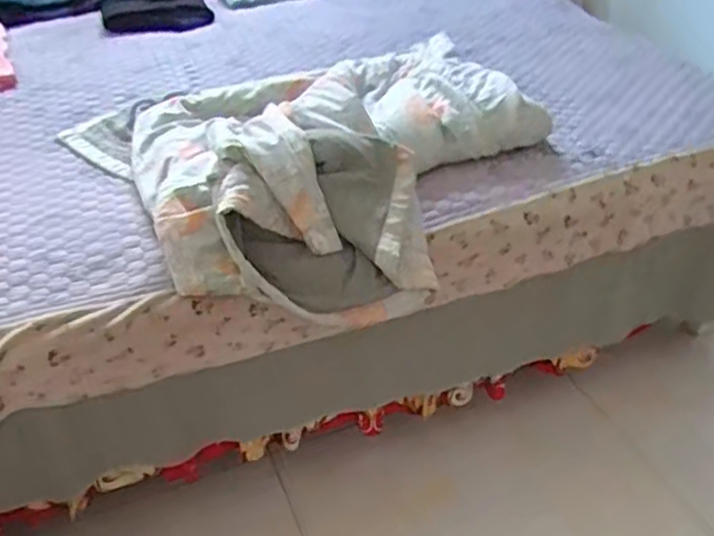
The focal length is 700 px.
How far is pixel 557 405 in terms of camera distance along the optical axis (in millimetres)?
1643

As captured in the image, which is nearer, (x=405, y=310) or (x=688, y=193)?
(x=405, y=310)

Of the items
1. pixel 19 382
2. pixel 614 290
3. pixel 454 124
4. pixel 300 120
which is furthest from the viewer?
pixel 614 290

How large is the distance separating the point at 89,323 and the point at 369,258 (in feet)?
1.50

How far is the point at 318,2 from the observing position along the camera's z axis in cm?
209.7

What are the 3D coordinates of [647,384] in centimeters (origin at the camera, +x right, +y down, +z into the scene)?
(84.5, 33.9, 203.6)

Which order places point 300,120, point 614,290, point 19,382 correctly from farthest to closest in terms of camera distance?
point 614,290 > point 300,120 > point 19,382

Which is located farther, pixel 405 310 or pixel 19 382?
pixel 405 310

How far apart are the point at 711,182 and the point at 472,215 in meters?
0.52

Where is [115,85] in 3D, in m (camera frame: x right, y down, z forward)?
(-0.558, -0.421, 1.615)

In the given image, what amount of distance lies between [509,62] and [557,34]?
24.2 cm

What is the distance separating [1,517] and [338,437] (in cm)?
65.1

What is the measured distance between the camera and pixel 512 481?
1526 millimetres

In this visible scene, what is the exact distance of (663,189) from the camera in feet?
4.64

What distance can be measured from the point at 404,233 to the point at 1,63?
1184 mm

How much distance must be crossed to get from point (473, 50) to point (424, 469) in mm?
979

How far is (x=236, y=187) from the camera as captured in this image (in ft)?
3.58

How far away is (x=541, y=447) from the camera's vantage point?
1.59 metres

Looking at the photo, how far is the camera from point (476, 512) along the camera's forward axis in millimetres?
1470

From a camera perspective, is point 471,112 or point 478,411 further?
point 478,411

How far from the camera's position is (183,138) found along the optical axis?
56.94 inches

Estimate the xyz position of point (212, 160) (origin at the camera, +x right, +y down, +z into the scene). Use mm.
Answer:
(-267, -200, 1298)

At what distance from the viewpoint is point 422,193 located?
137.9 cm
